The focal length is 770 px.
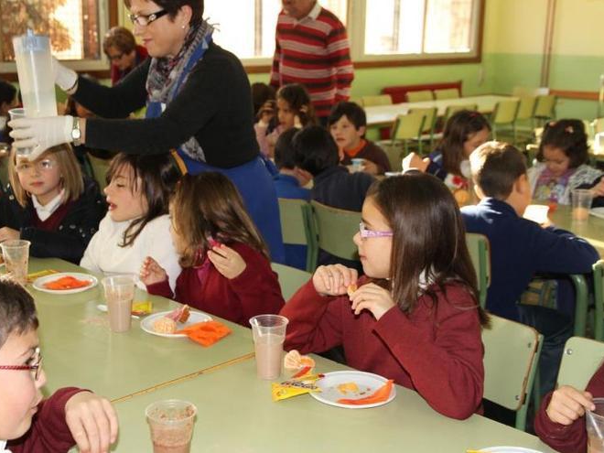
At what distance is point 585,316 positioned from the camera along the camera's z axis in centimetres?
354

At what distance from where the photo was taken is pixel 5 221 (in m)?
3.57

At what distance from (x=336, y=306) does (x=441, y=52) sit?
10645mm

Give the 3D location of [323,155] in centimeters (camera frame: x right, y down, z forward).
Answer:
(13, -42, 457)

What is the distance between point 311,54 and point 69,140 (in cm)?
425

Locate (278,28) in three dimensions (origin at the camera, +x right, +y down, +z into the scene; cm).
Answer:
(-21, -174, 675)

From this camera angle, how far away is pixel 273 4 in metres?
10.2

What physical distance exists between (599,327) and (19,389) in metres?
2.63

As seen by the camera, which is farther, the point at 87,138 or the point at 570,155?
the point at 570,155

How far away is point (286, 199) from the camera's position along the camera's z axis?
4290 millimetres

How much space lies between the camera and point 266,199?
339 centimetres

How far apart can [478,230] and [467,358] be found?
1.65m

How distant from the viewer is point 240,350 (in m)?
2.19

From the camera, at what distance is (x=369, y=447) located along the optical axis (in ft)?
5.40

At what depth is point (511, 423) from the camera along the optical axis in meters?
3.05

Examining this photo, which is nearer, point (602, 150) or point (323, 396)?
point (323, 396)

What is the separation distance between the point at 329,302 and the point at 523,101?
349 inches

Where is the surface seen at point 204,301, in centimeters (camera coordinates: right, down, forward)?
(-35, 27, 276)

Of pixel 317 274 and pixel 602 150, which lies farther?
pixel 602 150

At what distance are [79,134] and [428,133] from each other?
295 inches

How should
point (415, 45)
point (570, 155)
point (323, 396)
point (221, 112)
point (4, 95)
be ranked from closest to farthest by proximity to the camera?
point (323, 396), point (221, 112), point (570, 155), point (4, 95), point (415, 45)

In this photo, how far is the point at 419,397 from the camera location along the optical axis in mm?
1902

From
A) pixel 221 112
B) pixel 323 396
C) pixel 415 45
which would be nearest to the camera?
pixel 323 396
